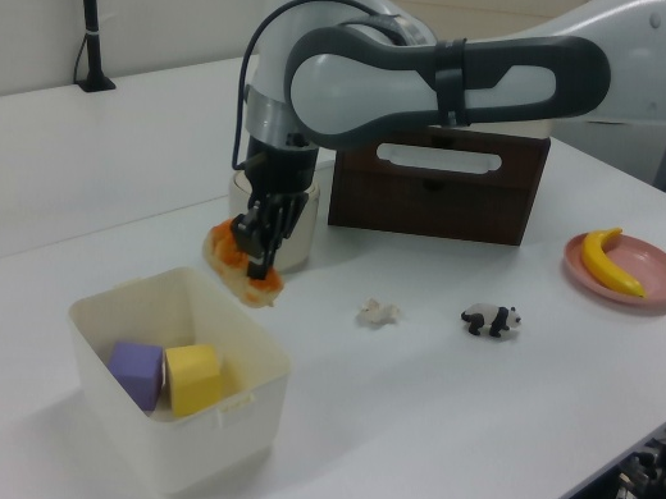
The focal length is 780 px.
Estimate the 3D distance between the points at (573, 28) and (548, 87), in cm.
4.7
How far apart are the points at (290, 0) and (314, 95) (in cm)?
12.8
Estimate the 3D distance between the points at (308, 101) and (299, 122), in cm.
3.0
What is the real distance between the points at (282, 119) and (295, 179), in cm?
7.2
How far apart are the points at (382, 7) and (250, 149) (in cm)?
20.1
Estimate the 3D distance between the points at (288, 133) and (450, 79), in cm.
21.5
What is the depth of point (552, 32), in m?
0.58
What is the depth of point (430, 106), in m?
0.61
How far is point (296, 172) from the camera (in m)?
0.80
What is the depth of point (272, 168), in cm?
79.7
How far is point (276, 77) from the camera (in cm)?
74.8
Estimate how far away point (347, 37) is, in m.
0.63
